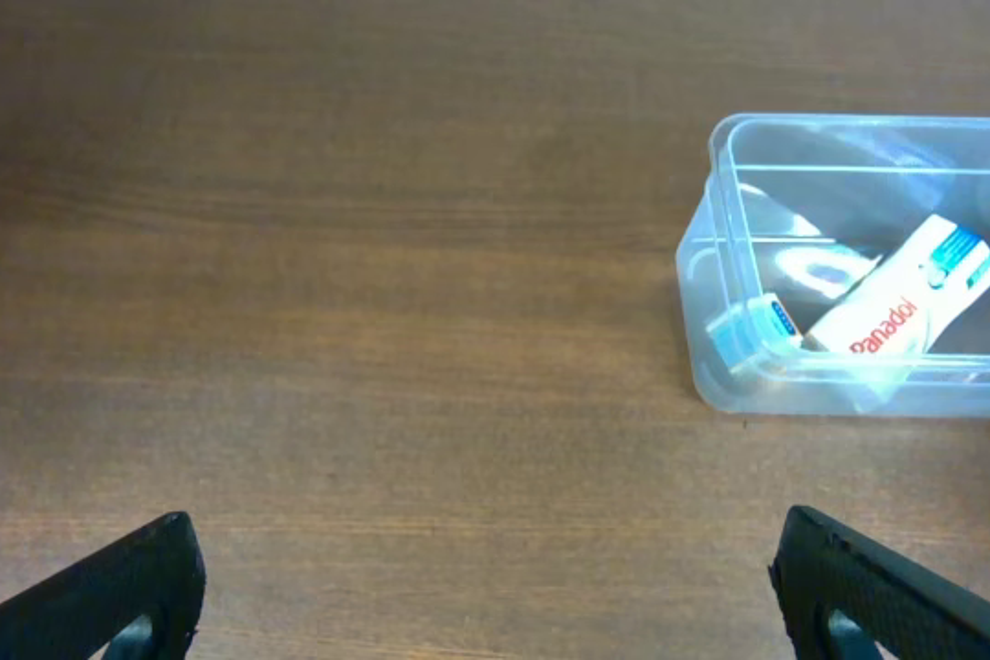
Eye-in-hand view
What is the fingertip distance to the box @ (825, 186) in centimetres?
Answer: Approximately 32.5cm.
